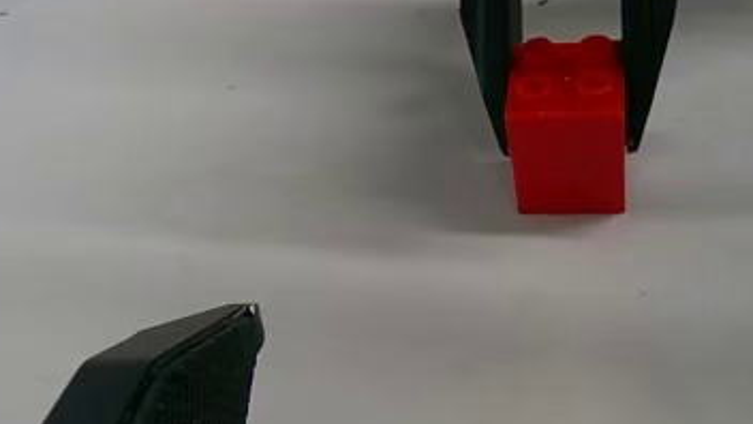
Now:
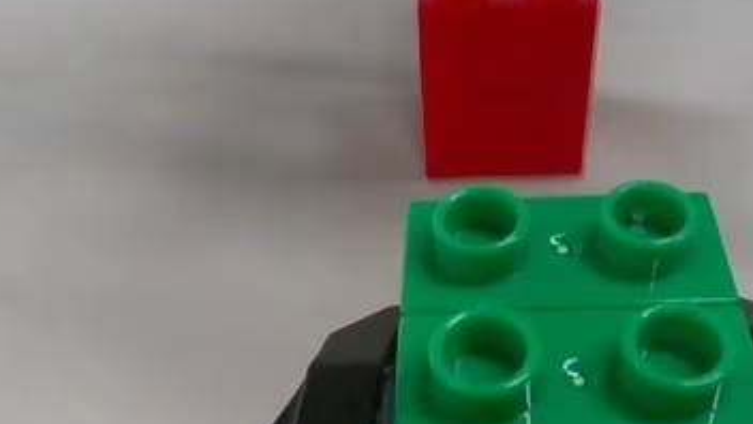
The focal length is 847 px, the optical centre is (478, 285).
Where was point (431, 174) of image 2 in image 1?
[522, 213]
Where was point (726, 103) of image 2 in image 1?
[722, 151]
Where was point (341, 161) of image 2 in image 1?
[456, 211]
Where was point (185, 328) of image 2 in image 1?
[374, 321]
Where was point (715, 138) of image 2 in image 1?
[714, 176]
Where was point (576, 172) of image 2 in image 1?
[620, 211]
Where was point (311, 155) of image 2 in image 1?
[436, 208]
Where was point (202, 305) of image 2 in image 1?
[382, 307]
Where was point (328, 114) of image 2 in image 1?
[443, 179]
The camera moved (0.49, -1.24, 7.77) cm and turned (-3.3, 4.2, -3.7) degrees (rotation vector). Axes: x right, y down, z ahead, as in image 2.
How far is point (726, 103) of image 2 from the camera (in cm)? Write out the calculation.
Match in image 1: (722, 151)
Lens distortion: small
With the camera's turn undone = (722, 151) rotated by (3.3, -4.2, 3.7) degrees = (668, 117)
Shift in x = 668 − 726 = -58 px
Pixels from centre = 668 − 478 = 190 px
Depth = (focal length × move right − pixels from centre × move ahead) ÷ shift = (847 × 0.49 − 190 × 7.77) ÷ (-58) = (415.03 − 1476.3) ÷ (-58) = -1061.27 ÷ (-58) = 18.3 cm
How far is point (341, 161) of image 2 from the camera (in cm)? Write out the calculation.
Match in image 1: (456, 211)
Lens distortion: small
With the camera's turn undone = (456, 211) rotated by (3.3, -4.2, 3.7) degrees = (400, 158)
Shift in x = 400 − 341 = 59 px
Pixels from centre = 400 − 478 = -78 px
Depth = (focal length × move right − pixels from centre × move ahead) ÷ shift = (847 × 0.49 − (-78) × 7.77) ÷ 59 = (415.03 − (-606.06)) ÷ 59 = 1021.09 ÷ 59 = 17.3 cm
